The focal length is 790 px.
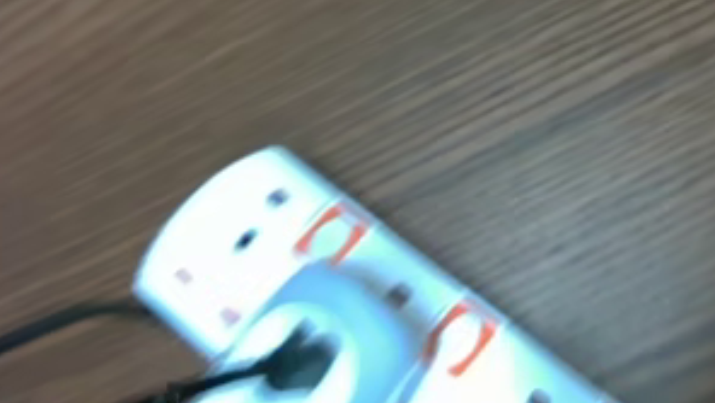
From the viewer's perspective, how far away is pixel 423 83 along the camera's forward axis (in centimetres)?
29.1

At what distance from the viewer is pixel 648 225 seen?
252 mm

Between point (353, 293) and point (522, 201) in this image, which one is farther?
point (522, 201)

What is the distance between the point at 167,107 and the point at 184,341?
0.303ft

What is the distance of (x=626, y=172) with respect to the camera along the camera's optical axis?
0.26 meters

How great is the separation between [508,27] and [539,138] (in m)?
0.04

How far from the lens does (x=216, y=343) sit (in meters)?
0.27

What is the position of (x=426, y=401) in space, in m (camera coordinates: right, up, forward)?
(0.022, -0.061, 0.241)

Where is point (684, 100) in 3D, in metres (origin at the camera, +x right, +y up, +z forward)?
(0.113, 0.035, 0.255)

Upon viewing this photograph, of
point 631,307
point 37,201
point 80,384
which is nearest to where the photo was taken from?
point 631,307

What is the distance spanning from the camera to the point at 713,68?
0.25 m

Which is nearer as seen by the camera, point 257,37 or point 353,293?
point 353,293

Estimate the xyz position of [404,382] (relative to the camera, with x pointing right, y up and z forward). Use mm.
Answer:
(14, -52, 229)

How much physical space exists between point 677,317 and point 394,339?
95 millimetres

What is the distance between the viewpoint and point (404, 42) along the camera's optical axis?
0.30 meters

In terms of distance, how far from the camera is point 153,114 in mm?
332

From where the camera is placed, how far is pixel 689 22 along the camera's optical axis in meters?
0.26

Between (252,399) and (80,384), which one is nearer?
(252,399)

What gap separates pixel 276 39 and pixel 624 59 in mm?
136

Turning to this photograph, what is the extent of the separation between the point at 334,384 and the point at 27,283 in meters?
0.17

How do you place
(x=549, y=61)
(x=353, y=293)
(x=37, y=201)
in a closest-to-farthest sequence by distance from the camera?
(x=353, y=293) → (x=549, y=61) → (x=37, y=201)

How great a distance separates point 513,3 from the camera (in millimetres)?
284

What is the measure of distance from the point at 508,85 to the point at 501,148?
0.078ft
